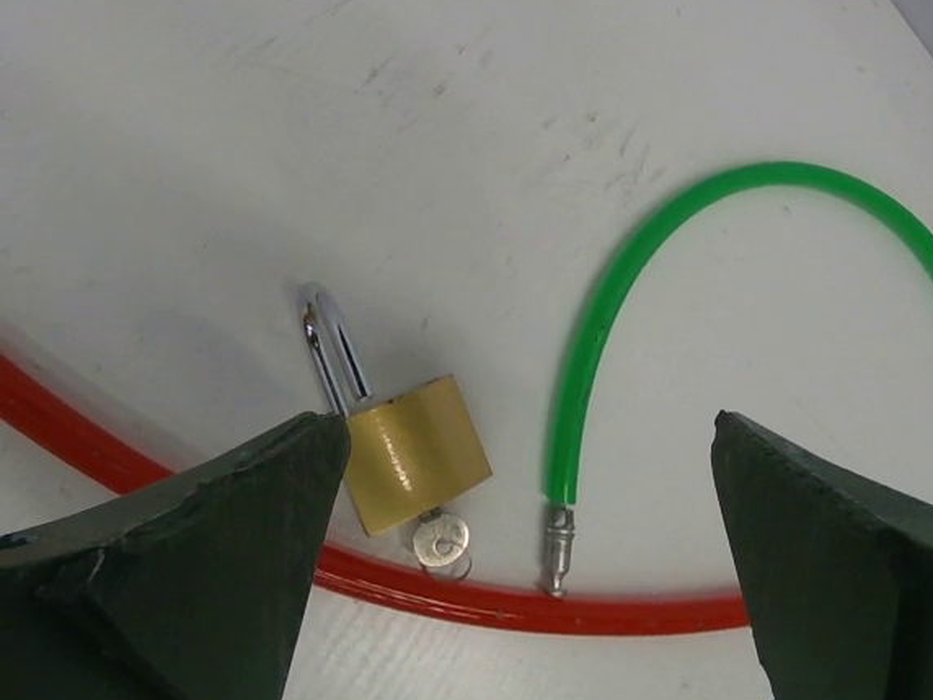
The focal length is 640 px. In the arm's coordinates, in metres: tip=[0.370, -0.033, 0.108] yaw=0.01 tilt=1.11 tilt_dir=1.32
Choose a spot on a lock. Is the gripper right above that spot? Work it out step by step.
Lock: at (418, 454)
Where the gripper would land: (422, 437)
Gap right in the picture ≈ -0.001 m
Gap up in the picture ≈ -0.006 m
Picture right, in the arm's axes = (cos(yaw), sin(yaw)) = (cos(0.01), sin(0.01)) = (1.000, 0.010)
Picture up, in the arm's axes = (-sin(yaw), cos(yaw)) = (-0.010, 1.000)
Move = gap right × picture right + gap up × picture up = -0.001 × (1.000, 0.010) + (-0.006) × (-0.010, 1.000) = (-0.001, -0.006) m
Target = tip + move = (0.370, -0.033) + (-0.001, -0.006) = (0.369, -0.039) m
Distance to move = √((-0.001)² + (-0.006)²) = 0.006 m
Lined up (within 0.02 m)? 0.006 < 0.02, so yes
